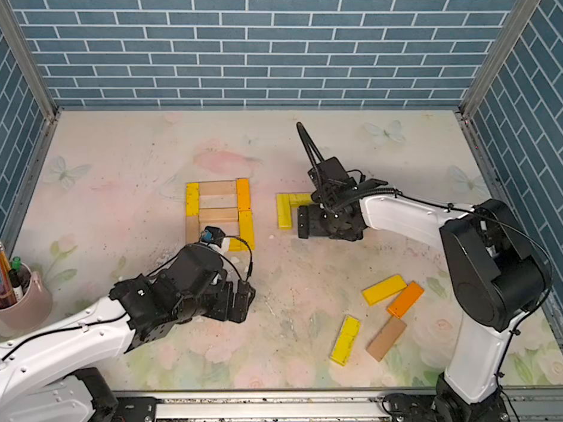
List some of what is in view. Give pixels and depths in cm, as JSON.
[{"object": "yellow block", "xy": [342, 346], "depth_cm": 82.7}, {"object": "tan wooden block diagonal", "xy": [205, 213], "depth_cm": 100.8}, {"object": "tan wooden block", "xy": [207, 188], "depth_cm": 105.6}, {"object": "tan wooden block", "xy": [191, 223], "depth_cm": 99.6}, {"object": "yellow block", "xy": [246, 223], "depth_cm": 99.4}, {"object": "yellow block", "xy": [192, 190], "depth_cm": 105.2}]
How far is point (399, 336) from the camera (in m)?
0.85
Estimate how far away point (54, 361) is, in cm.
48.1
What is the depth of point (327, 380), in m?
0.80
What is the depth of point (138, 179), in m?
1.08
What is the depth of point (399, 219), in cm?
63.5
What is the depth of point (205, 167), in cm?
111.4
